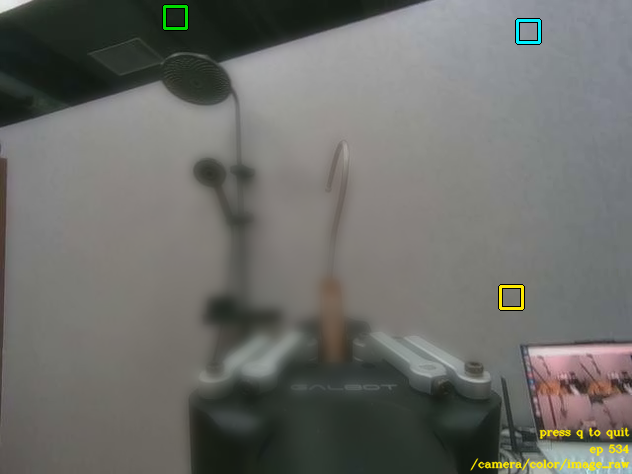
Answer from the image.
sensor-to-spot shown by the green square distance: 3.12 metres.
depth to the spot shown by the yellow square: 1.18 metres.
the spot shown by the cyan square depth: 1.25 metres.
